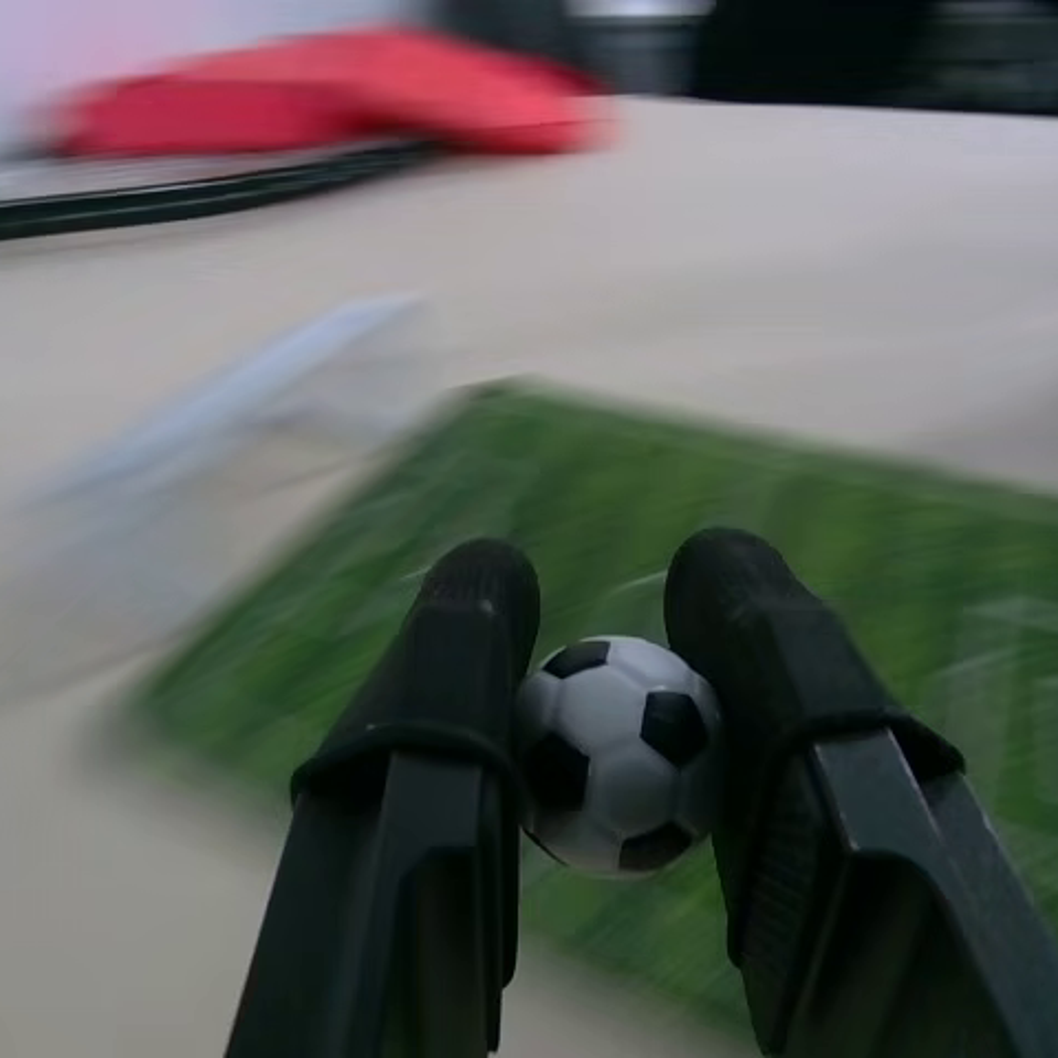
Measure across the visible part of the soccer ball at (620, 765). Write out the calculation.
True span ≈ 2.1 cm
Edges: (620, 635), (620, 876)
Span in the image = 876 − 635 = 241 px
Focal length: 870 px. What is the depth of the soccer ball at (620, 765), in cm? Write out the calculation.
Depth = focal length × true span / span in the image = 870 × 2.1 / 241 = 7.6 cm
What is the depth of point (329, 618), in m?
0.249
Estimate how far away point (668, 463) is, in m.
0.303
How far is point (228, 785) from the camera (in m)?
0.206
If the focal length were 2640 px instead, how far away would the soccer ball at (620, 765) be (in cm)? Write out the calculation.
Depth = focal length × true span / span in the image = 2640 × 2.1 / 241 = 23.0 cm
